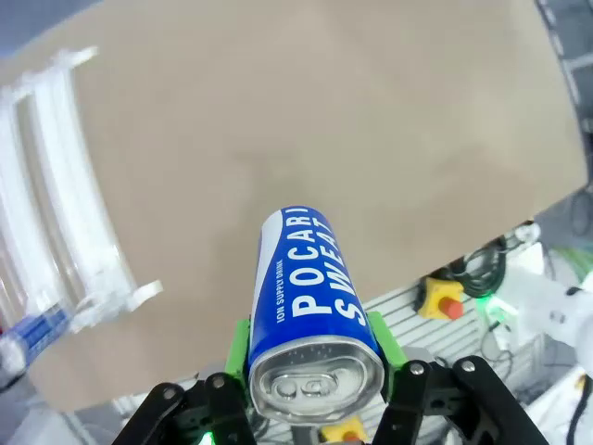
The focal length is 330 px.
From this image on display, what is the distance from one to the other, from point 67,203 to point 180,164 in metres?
0.18

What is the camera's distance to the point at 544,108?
518 mm

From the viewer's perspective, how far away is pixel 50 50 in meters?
0.35

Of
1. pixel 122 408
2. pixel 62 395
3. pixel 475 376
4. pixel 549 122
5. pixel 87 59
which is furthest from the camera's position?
pixel 122 408

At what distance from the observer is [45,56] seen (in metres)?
0.35

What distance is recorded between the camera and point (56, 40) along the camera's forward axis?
1.146ft

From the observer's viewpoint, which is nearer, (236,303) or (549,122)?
(236,303)

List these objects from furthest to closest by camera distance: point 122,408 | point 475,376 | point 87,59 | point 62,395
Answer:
point 122,408, point 62,395, point 87,59, point 475,376

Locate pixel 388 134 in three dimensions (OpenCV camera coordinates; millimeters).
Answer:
(126, -155, 468)

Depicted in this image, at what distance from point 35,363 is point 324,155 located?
0.59 meters

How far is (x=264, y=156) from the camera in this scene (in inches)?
17.36

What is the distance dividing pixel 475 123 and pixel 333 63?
0.857 feet

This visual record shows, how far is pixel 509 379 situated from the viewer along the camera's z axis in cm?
76.6

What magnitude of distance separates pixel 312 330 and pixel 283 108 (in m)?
0.39

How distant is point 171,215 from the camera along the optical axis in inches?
16.90

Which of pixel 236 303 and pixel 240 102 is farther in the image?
pixel 236 303

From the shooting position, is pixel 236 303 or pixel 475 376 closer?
pixel 475 376

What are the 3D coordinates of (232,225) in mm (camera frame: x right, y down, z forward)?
(-97, -19, 447)

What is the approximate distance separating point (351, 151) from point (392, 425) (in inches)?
16.53

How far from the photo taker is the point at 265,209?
45.2 cm

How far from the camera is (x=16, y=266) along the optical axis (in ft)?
1.27

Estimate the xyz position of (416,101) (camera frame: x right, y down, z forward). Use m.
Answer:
(0.175, -0.213, 0.468)

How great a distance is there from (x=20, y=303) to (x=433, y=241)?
0.68 metres
